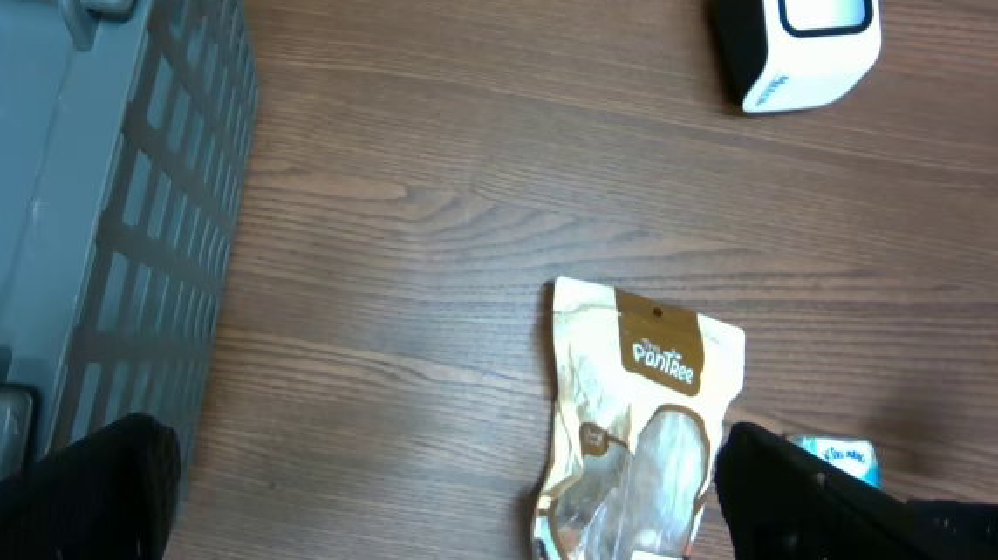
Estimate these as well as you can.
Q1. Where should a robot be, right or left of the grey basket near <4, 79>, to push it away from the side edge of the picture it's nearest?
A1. left

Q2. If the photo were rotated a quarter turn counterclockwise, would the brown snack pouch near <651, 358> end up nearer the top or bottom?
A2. top

